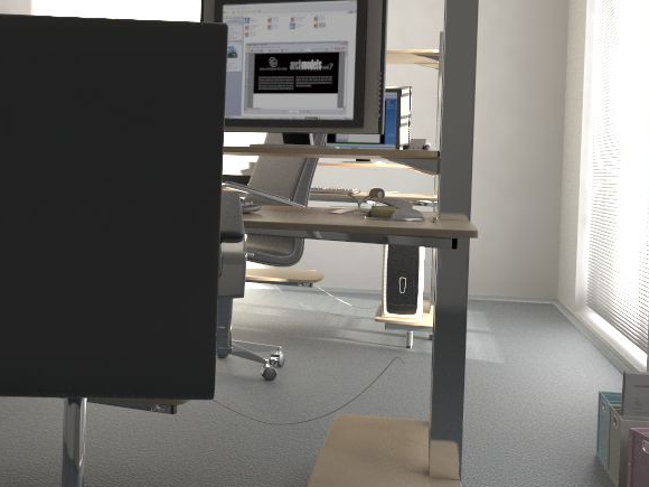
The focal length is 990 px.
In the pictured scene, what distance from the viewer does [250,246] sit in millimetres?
4343

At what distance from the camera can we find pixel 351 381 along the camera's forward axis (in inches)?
159

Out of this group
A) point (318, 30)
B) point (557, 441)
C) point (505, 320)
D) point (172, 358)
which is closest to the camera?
point (172, 358)

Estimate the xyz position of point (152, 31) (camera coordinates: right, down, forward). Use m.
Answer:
(-0.25, -0.31, 1.42)

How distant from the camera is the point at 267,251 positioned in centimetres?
416

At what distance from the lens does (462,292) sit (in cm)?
230

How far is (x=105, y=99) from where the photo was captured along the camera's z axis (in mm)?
1445

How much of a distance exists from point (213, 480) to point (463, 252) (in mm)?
945

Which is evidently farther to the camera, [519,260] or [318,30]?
[519,260]

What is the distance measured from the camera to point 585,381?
4254 millimetres

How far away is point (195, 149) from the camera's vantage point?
1490 millimetres

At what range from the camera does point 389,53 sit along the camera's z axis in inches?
201

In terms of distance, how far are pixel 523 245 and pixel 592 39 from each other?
1.54 metres

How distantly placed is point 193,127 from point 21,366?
460 mm

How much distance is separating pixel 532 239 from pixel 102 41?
574 cm

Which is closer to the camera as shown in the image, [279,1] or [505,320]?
[279,1]

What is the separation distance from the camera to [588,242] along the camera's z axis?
19.9 ft

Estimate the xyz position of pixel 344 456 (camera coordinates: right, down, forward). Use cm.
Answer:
(5, 52, 247)

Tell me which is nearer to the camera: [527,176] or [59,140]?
[59,140]

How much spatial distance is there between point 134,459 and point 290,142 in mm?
1002

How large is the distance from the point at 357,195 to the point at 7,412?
2.07 meters

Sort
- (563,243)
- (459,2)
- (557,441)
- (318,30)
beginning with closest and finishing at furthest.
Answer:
(459,2), (318,30), (557,441), (563,243)

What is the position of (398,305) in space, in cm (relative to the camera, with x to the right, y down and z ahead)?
(36, 30, 488)
